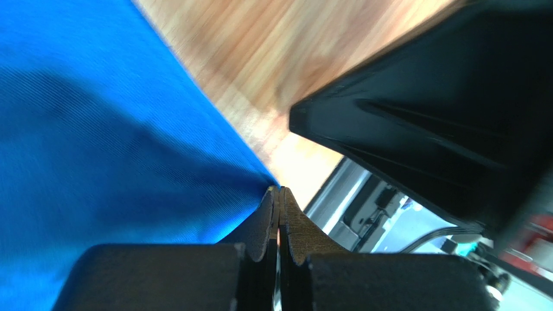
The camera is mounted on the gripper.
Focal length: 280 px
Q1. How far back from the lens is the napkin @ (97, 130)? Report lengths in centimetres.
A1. 8.8 cm.

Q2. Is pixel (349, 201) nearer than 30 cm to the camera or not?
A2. Yes.

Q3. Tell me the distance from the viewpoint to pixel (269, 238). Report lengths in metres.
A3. 0.081 m.

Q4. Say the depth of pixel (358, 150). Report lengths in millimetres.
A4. 110 mm.

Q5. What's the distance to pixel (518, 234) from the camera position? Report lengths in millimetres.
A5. 71 mm.

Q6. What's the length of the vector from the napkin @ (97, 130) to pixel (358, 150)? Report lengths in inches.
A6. 3.6 in.

